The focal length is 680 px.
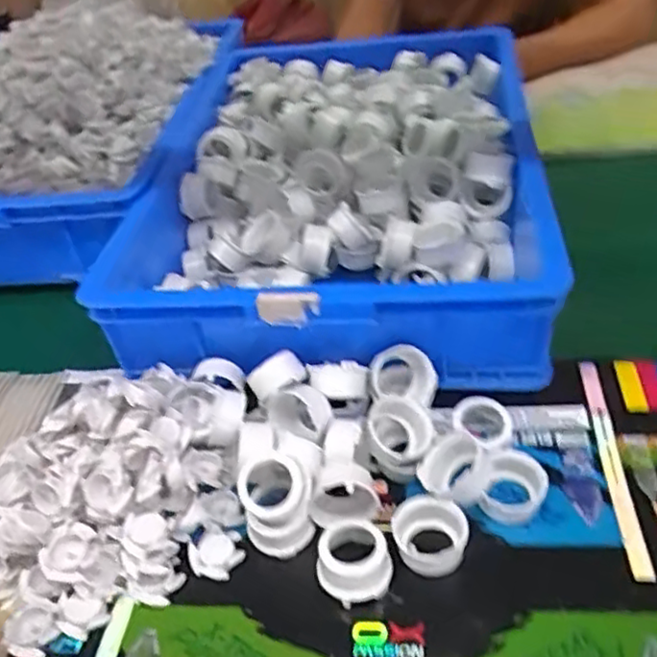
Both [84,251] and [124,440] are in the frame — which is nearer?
[124,440]

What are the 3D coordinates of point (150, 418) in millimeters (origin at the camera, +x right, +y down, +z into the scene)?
(-146, 74, 556)

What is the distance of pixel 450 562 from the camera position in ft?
1.610

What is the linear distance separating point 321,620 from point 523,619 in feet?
0.455

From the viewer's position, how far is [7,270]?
82.2 cm

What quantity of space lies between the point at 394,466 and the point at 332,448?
5.1 centimetres

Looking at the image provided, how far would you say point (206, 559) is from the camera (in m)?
0.520

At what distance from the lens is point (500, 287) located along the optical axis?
532mm

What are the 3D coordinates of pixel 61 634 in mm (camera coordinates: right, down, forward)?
(-192, 220, 488)

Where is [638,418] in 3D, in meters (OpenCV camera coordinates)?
(0.262, 0.076, 0.574)

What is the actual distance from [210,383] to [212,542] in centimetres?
13.8

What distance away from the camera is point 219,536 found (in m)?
0.528

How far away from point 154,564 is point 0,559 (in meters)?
0.138

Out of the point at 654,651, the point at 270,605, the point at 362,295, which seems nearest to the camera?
the point at 654,651

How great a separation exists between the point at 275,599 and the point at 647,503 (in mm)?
288

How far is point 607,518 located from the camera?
0.504 metres

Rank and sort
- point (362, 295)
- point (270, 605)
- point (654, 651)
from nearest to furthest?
point (654, 651) → point (270, 605) → point (362, 295)

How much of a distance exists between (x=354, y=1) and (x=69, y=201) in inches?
36.97

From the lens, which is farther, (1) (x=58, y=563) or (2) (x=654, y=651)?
(1) (x=58, y=563)

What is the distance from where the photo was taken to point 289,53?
1036mm

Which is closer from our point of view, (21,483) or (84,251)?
(21,483)

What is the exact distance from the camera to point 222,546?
1.720 ft

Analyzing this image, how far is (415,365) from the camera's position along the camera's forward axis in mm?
602
